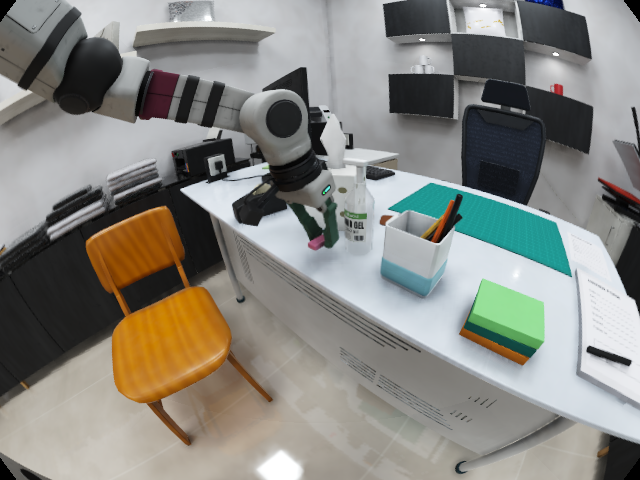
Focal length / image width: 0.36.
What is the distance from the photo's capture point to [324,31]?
1.935 metres

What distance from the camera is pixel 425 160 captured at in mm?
2053

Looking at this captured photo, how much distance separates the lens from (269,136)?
0.229m

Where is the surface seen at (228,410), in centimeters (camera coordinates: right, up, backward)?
(-39.3, -73.2, -76.0)

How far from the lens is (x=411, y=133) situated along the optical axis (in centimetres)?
202.3

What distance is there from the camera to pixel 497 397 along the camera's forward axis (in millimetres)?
309

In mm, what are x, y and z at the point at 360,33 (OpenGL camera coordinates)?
(432, 2202, -1772)

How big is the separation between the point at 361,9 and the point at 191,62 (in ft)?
6.049

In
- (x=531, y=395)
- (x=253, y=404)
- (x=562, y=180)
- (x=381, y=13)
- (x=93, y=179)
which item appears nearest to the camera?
(x=531, y=395)

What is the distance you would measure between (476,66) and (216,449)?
9.017 ft

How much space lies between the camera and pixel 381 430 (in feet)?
2.204

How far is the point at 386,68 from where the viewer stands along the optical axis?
1.835m

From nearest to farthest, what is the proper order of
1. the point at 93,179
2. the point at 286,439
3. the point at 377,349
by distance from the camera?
1. the point at 377,349
2. the point at 286,439
3. the point at 93,179

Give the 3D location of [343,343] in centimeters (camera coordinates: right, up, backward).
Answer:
(7.2, -31.8, -66.6)

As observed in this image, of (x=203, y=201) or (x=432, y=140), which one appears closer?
(x=203, y=201)

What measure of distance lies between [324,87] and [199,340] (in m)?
2.673

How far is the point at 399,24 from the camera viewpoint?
132.5 centimetres

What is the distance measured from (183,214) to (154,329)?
83.1 centimetres

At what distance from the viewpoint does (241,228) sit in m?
0.547

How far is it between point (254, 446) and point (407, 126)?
2626 millimetres

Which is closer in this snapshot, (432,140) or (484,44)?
(484,44)

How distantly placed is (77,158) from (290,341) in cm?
178.4

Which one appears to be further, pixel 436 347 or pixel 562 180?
pixel 562 180
